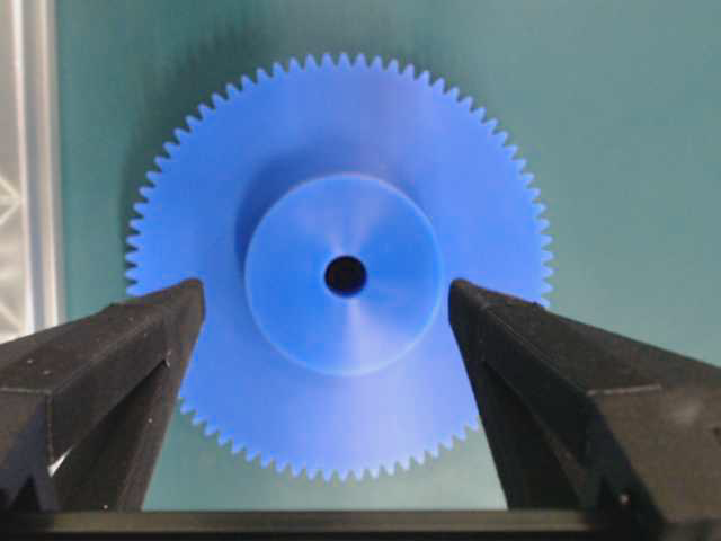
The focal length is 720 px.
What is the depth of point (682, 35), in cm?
22.2
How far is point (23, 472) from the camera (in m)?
0.087
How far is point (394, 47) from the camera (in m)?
0.214
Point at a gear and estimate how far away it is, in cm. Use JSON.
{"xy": [339, 265], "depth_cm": 19.4}
